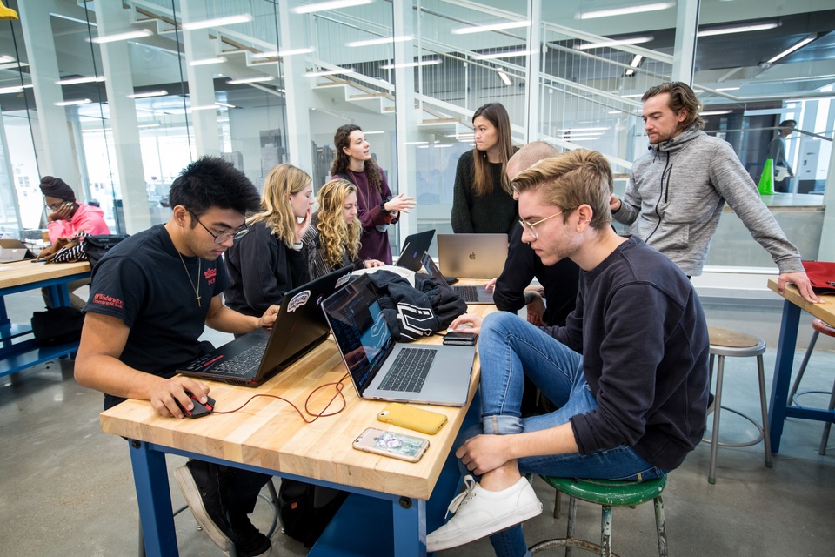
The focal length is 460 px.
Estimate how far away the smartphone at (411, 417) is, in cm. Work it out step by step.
Edge pixels: (382, 410), (443, 426)
Physical size parallel to the image plane: about 13.5 cm
Size in the image = sqrt((443 - 382)^2 + (426 - 410)^2) = 63 px
Distance from the camera = focal length * physical size / size in the image = 460 * 13.5 / 63 = 98.6 cm
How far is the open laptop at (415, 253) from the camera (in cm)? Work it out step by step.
Edge pixels: (431, 229), (415, 271)
Physical size parallel to the image plane: about 23.0 cm
Size in the image = sqrt((431 - 415)^2 + (271 - 229)^2) = 45 px
Distance from the camera = focal length * physical size / size in the image = 460 * 23.0 / 45 = 235.1 cm
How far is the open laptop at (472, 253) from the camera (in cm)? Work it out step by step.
Edge pixels: (437, 255), (507, 255)
Physical size parallel to the image plane: about 36.4 cm
Size in the image = 507 - 437 = 70 px
Distance from the camera = focal length * physical size / size in the image = 460 * 36.4 / 70 = 239.2 cm
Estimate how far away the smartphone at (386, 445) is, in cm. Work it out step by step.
Edge pixels: (357, 437), (425, 452)
Physical size parallel to the image plane: about 13.5 cm
Size in the image = sqrt((425 - 357)^2 + (452 - 437)^2) = 70 px
Distance from the camera = focal length * physical size / size in the image = 460 * 13.5 / 70 = 88.7 cm
